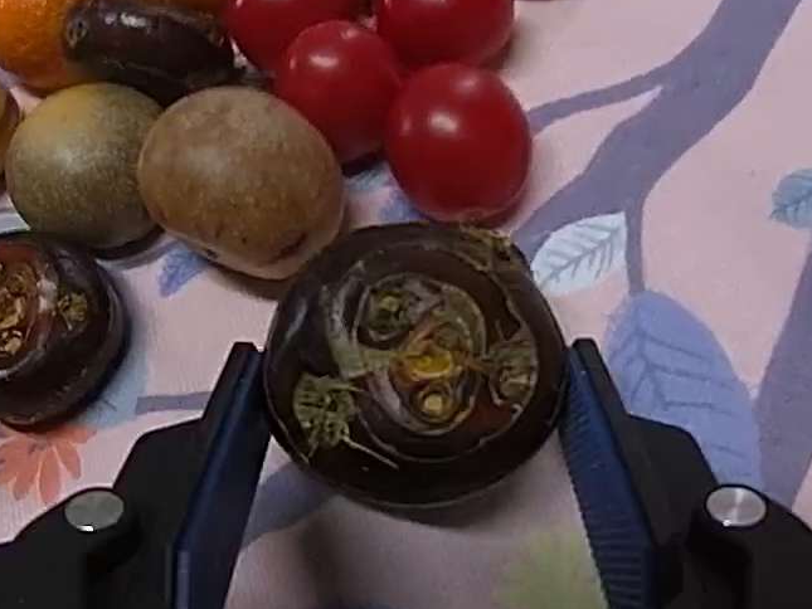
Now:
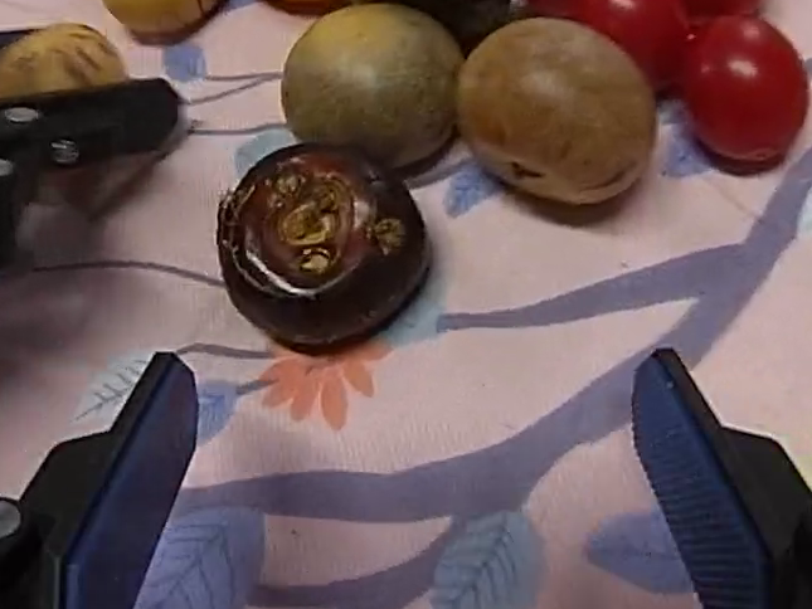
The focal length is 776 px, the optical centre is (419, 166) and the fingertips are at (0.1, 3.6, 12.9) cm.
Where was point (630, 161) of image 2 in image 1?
[300, 234]
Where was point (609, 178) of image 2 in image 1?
[281, 252]
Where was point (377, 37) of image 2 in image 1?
[78, 119]
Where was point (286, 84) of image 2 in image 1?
[8, 171]
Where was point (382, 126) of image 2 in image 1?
[79, 210]
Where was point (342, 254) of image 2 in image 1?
[31, 334]
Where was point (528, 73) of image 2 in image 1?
[183, 150]
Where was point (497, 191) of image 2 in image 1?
[205, 268]
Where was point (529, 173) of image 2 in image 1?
[206, 250]
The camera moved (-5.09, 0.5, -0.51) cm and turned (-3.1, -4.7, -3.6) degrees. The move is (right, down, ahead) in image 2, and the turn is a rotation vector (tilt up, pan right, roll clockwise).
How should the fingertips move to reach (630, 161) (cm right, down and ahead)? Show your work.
Same point in image 1: (300, 234)
Lens distortion: small
Corrected for the turn = (300, 234) rotated by (3.1, 4.7, 3.6) degrees = (362, 186)
Parallax in x = 362 - 630 = -268 px
Pixels from centre = 362 - 419 = -57 px
Depth = (focal length · move right - pixels from centre · move ahead) / parallax = (776 · (-5.09) - (-57) · (-0.51)) / (-268) = (-3949.84 - 29.07) / (-268) = -3978.91 / (-268) = 14.8 cm
Right of the camera = (x - centre x) · depth / focal length = (630 - 419) · 14.8 / 776 = 4.0 cm
Down from the camera = (y - centre y) · depth / focal length = (161 - 166) · 14.8 / 776 = -0.1 cm
Offset = (right, down, depth) - fingertips = (4.0, -0.1, 14.8) - (0.1, 3.6, 12.9) = (3.9, -3.7, 1.9) cm
Is that point where the fingertips would close? no
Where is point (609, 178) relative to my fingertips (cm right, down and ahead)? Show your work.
Same point in image 1: (281, 252)
Lens distortion: small
Corrected for the turn = (281, 252) rotated by (3.1, 4.7, 3.6) degrees = (343, 202)
Parallax in x = 343 - 609 = -266 px
Pixels from centre = 343 - 419 = -76 px
Depth = (focal length · move right - pixels from centre · move ahead) / parallax = (776 · (-5.09) - (-76) · (-0.51)) / (-266) = (-3949.84 - 38.76) / (-266) = -3988.6 / (-266) = 15.0 cm
Right of the camera = (x - centre x) · depth / focal length = (609 - 419) · 15.0 / 776 = 3.7 cm
Down from the camera = (y - centre y) · depth / focal length = (178 - 166) · 15.0 / 776 = 0.2 cm
Offset = (right, down, depth) - fingertips = (3.7, 0.2, 15.0) - (0.1, 3.6, 12.9) = (3.6, -3.4, 2.1) cm
Is that point where the fingertips would close? no
